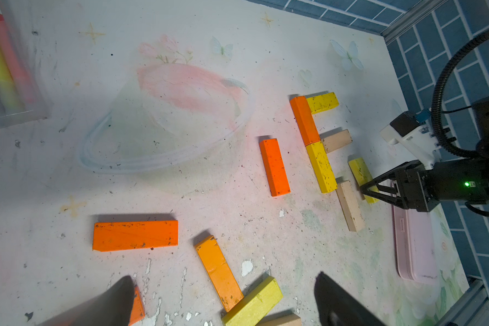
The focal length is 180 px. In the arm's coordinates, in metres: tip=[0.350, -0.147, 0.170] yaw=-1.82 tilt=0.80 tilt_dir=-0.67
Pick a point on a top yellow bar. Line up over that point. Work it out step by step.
Top yellow bar: pixel (322, 103)
Spot straight below the gripper: (178, 245)
Gap right in the image ≈ 0.271 m
Gap up in the image ≈ 0.242 m
Image right, in the arm's axes = (cos(yaw), sin(yaw)) = (cos(-1.82), sin(-1.82)) = (-0.247, -0.969)
Image up, in the arm's axes = (-sin(yaw), cos(yaw)) = (0.969, -0.247)
Move = gap right × image right + gap up × image up = 0.271 × (-0.247, -0.969) + 0.242 × (0.969, -0.247) = (0.168, -0.322) m
New position = tip + move = (0.350, -0.147) + (0.168, -0.322) = (0.518, -0.469) m
Length of the move = √(0.168² + (-0.322)²) = 0.363 m
Lined up before the move (within 0.02 m)? 0.363 ≥ 0.02, so no
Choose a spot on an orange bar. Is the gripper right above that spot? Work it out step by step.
Orange bar: pixel (305, 120)
Spot straight below the gripper: (178, 245)
Gap right in the image ≈ 0.220 m
Gap up in the image ≈ 0.197 m
Image right, in the arm's axes = (cos(yaw), sin(yaw)) = (cos(-1.82), sin(-1.82)) = (-0.247, -0.969)
Image up, in the arm's axes = (-sin(yaw), cos(yaw)) = (0.969, -0.247)
Move = gap right × image right + gap up × image up = 0.220 × (-0.247, -0.969) + 0.197 × (0.969, -0.247) = (0.137, -0.262) m
New position = tip + move = (0.350, -0.147) + (0.137, -0.262) = (0.487, -0.409) m
Length of the move = √(0.137² + (-0.262)²) = 0.296 m
Lined up (within 0.02 m)? 0.296 ≥ 0.02, so no
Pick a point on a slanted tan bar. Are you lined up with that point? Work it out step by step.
Slanted tan bar: pixel (349, 206)
Spot straight below the gripper: (178, 245)
Gap right in the image ≈ 0.316 m
Gap up in the image ≈ 0.051 m
Image right, in the arm's axes = (cos(yaw), sin(yaw)) = (cos(-1.82), sin(-1.82)) = (-0.247, -0.969)
Image up, in the arm's axes = (-sin(yaw), cos(yaw)) = (0.969, -0.247)
Move = gap right × image right + gap up × image up = 0.316 × (-0.247, -0.969) + 0.051 × (0.969, -0.247) = (-0.029, -0.319) m
New position = tip + move = (0.350, -0.147) + (-0.029, -0.319) = (0.321, -0.466) m
Length of the move = √((-0.029)² + (-0.319)²) = 0.320 m
Lined up (within 0.02 m)? 0.320 ≥ 0.02, so no
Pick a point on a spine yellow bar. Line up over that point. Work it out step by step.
Spine yellow bar: pixel (321, 166)
Spot straight below the gripper: (178, 245)
Gap right in the image ≈ 0.249 m
Gap up in the image ≈ 0.117 m
Image right, in the arm's axes = (cos(yaw), sin(yaw)) = (cos(-1.82), sin(-1.82)) = (-0.247, -0.969)
Image up, in the arm's axes = (-sin(yaw), cos(yaw)) = (0.969, -0.247)
Move = gap right × image right + gap up × image up = 0.249 × (-0.247, -0.969) + 0.117 × (0.969, -0.247) = (0.052, -0.270) m
New position = tip + move = (0.350, -0.147) + (0.052, -0.270) = (0.402, -0.417) m
Length of the move = √(0.052² + (-0.270)²) = 0.275 m
Lined up before the move (within 0.02 m)? 0.275 ≥ 0.02, so no
